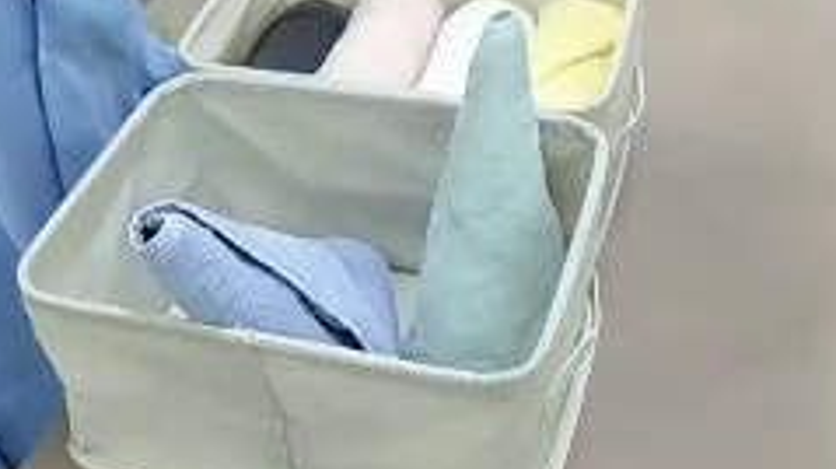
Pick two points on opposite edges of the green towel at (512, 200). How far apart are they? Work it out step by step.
True size ≈ 6.2 cm
Opposite edges: (443, 187), (553, 209)
Size in pixels = √((553 − 443)² + (209 − 187)²) = 112 px
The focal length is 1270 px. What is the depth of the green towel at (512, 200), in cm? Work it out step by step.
Depth = focal length × true size / size in pixels = 1270 × 6.2 / 112 = 70.3 cm
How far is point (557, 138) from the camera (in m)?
0.714
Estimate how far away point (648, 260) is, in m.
0.814
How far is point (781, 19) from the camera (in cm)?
101.1
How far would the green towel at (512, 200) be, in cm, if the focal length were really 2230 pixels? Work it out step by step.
Depth = focal length × true size / size in pixels = 2230 × 6.2 / 112 = 123.4 cm
